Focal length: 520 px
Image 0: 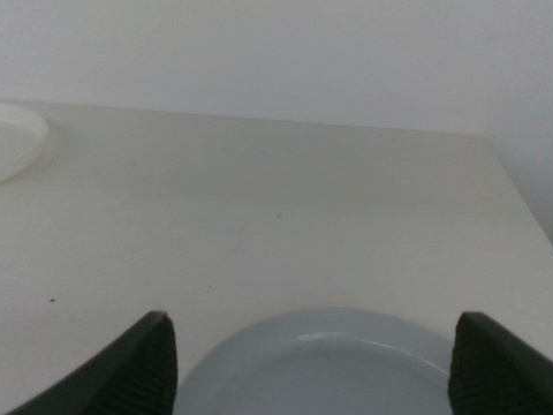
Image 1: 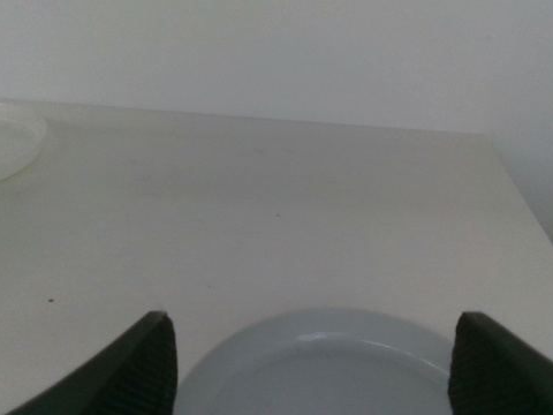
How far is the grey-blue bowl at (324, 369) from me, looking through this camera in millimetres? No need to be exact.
298 millimeters.

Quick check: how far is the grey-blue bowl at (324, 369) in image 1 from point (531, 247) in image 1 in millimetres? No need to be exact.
229 millimeters.

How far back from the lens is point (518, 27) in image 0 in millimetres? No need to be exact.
569 millimeters.

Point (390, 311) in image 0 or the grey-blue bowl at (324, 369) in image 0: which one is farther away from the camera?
Point (390, 311) in image 0.

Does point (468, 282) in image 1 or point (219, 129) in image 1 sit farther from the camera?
Point (219, 129) in image 1.

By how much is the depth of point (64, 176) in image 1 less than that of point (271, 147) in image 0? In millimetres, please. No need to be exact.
84 millimeters.

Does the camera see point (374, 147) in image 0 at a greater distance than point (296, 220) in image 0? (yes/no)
Yes.

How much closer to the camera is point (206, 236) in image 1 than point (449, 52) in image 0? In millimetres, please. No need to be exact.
167 millimeters.

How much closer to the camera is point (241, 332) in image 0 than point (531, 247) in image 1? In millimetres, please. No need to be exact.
126 millimeters.

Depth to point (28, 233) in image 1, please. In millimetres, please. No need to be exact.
413 millimeters.

